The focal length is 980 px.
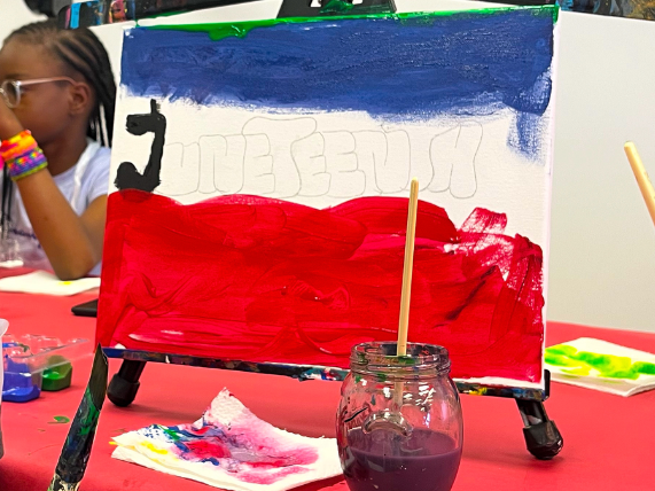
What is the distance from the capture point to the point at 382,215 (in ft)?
3.02

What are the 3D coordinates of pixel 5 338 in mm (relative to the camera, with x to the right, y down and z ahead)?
(-395, 116, 1168)

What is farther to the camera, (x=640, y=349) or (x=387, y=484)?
(x=640, y=349)

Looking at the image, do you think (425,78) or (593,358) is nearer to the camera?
(425,78)

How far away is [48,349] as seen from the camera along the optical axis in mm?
1112

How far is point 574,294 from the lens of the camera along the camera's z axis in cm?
232

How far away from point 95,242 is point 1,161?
0.31m

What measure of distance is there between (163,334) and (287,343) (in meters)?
0.12

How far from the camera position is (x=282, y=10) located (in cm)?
99

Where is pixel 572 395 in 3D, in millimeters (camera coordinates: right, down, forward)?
(251, 155, 1085)

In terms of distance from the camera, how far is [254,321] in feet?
3.02

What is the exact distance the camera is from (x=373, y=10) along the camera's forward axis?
38.3 inches

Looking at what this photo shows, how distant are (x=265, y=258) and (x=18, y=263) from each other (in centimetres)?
117

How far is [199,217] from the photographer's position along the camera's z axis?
3.14ft

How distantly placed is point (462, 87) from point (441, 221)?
12cm

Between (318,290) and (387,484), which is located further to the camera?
(318,290)

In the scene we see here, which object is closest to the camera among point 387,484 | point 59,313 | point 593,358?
point 387,484

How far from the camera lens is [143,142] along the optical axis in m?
0.99

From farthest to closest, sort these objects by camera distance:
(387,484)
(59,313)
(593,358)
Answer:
(59,313)
(593,358)
(387,484)

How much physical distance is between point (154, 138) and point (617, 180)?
1480 mm

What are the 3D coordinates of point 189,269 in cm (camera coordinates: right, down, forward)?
(-13, 2, 95)

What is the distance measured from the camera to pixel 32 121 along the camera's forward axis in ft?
6.93

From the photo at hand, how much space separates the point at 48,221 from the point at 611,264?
125 centimetres
